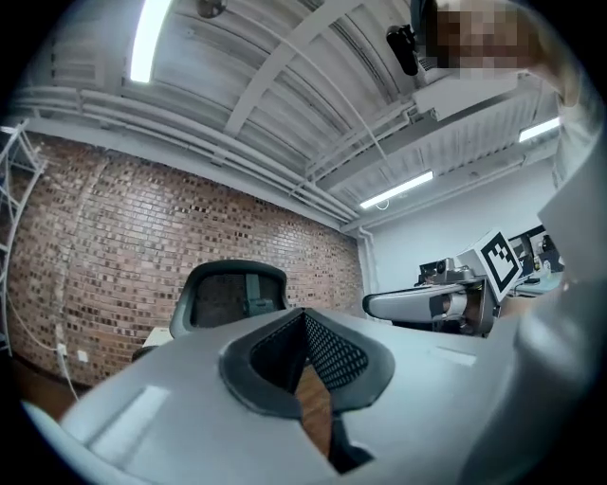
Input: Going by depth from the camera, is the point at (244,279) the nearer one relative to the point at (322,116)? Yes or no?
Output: yes
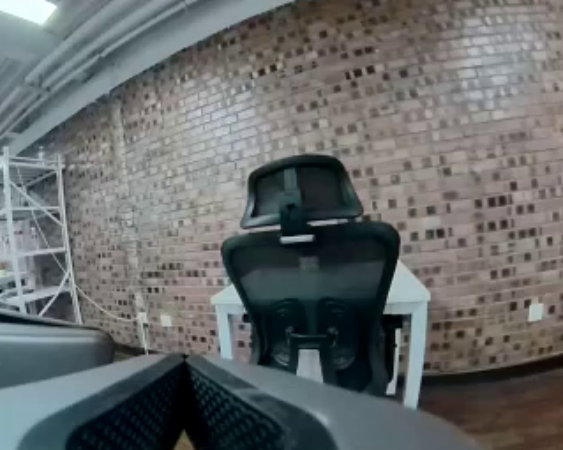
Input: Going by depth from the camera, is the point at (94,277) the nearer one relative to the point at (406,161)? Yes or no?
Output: no
